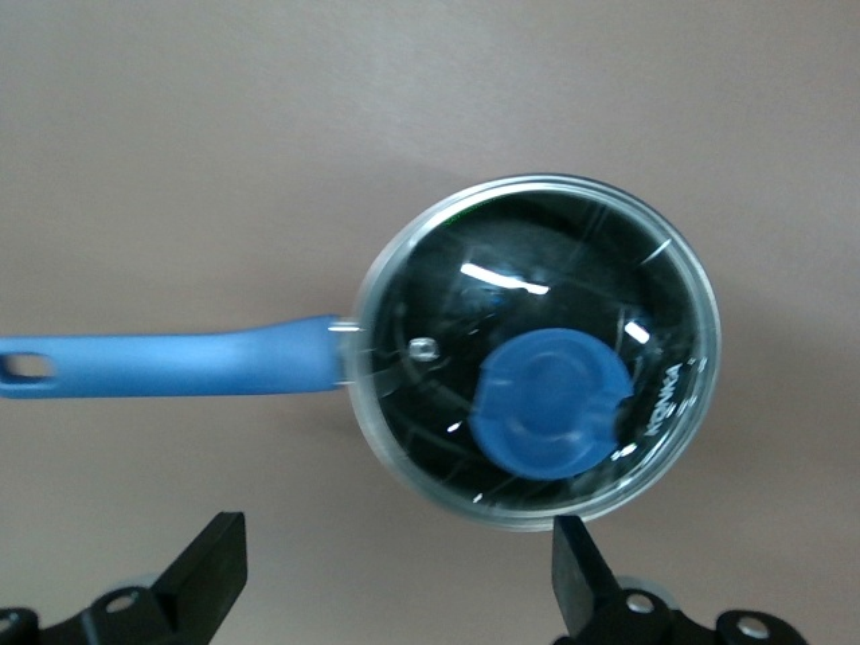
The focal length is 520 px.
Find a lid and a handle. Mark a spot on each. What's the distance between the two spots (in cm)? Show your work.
Lid: at (532, 355), depth ≈ 21.4 cm
Handle: at (288, 356), depth ≈ 24.4 cm
Gap in the image plane ≈ 10.9 cm
Depth gap = 24.4 - 21.4 = 3.0 cm
Distance = √(gap in the image plane² + depth gap²) = √(10.9² + 3.0²) = 11.3 cm
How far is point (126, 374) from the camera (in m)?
0.231
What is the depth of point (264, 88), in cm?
29.1
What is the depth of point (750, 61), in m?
0.281
